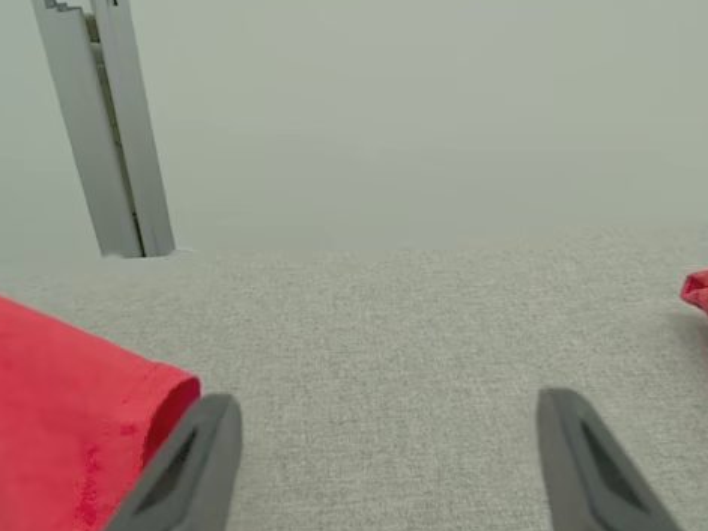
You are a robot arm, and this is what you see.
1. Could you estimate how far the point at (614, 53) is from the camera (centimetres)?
69.2 centimetres.
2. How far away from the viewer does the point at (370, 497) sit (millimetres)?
245 millimetres.
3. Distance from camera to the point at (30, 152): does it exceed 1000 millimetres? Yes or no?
No.
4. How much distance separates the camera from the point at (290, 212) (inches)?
29.5 inches.
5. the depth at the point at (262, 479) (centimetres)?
25.3 centimetres.
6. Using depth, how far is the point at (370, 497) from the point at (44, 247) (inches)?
23.9 inches.
